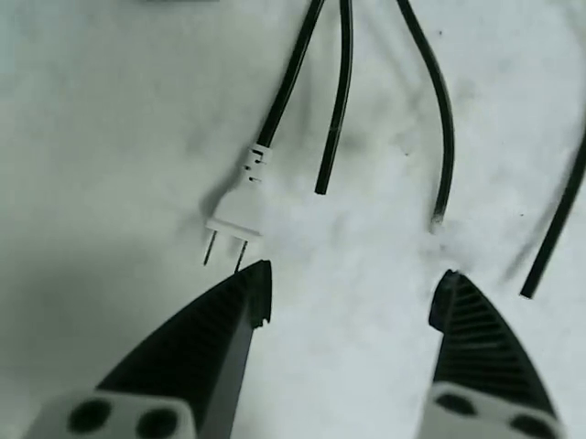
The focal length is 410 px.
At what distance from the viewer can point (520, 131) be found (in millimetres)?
174

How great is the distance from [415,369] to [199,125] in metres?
0.143

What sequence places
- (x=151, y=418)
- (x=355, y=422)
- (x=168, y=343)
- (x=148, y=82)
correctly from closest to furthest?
(x=151, y=418), (x=168, y=343), (x=148, y=82), (x=355, y=422)

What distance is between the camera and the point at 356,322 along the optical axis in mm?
184

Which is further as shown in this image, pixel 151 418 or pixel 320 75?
pixel 320 75

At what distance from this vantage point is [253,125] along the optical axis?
16.9cm

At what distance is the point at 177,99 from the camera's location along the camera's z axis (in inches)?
6.54

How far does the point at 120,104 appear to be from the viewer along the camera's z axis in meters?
0.165

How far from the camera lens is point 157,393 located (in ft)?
0.262

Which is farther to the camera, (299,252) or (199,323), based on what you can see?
(299,252)

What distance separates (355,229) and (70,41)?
0.136 m

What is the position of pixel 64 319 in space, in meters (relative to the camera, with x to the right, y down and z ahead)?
(-0.095, 0.045, 0.178)

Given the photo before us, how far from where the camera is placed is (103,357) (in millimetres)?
181

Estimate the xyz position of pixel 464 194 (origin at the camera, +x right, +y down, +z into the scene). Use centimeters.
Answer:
(7.5, -0.8, 17.7)

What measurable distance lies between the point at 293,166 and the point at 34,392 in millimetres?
150

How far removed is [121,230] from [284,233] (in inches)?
2.66

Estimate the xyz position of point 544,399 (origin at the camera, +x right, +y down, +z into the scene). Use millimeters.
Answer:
(48, 35, 78)

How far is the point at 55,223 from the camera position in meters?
0.171

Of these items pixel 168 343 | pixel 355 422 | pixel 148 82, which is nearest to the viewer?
pixel 168 343

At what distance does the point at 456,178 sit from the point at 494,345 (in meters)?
0.097

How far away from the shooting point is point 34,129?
16.5 centimetres

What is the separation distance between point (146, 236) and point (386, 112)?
0.367ft

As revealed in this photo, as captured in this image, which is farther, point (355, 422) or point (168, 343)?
point (355, 422)
